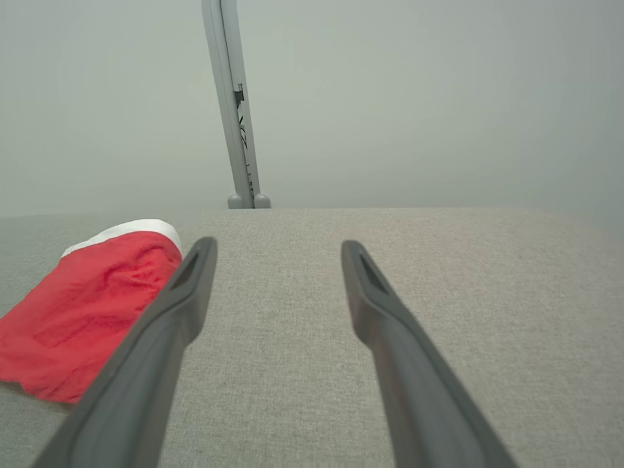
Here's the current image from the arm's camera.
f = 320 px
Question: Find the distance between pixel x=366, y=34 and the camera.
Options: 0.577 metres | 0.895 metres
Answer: 0.577 metres

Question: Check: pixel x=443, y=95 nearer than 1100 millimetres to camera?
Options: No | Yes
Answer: Yes

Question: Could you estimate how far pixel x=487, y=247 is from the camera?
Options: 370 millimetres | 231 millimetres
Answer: 370 millimetres

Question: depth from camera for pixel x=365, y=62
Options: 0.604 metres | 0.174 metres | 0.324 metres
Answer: 0.604 metres

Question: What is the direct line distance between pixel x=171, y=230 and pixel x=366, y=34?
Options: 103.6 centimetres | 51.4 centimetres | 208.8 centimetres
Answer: 51.4 centimetres

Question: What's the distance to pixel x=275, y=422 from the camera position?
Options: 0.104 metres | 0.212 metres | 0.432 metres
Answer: 0.212 metres

